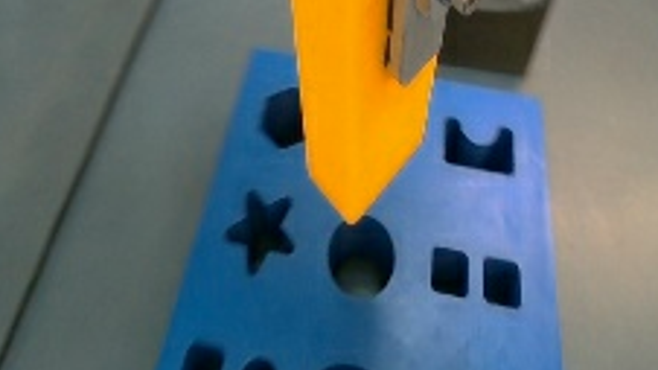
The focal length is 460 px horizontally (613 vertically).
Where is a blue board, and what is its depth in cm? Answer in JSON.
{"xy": [283, 362], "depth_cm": 25.9}
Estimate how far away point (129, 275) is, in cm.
33.2
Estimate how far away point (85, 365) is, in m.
0.303
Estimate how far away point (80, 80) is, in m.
0.374
